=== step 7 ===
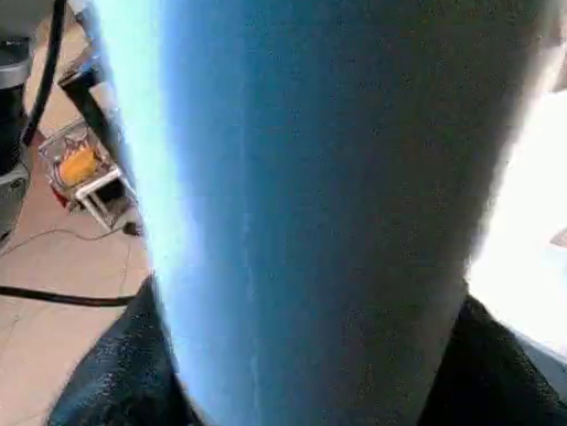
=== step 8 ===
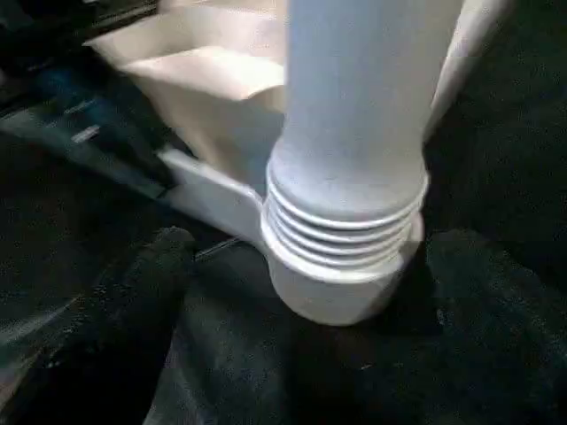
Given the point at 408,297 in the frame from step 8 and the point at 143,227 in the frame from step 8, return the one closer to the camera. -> The point at 408,297 in the frame from step 8
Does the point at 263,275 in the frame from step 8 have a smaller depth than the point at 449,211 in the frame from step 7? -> No
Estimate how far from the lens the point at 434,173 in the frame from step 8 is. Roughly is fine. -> 0.20m
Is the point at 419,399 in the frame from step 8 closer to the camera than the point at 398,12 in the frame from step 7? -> No
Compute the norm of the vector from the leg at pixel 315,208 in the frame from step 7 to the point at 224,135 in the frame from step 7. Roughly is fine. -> 0.01m
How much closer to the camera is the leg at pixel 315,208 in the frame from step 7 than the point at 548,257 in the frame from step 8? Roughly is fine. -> 0.11m
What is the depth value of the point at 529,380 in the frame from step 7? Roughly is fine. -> 0.07m
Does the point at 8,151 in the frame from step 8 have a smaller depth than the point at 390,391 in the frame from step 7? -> No
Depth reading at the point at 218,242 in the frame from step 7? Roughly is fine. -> 0.05m
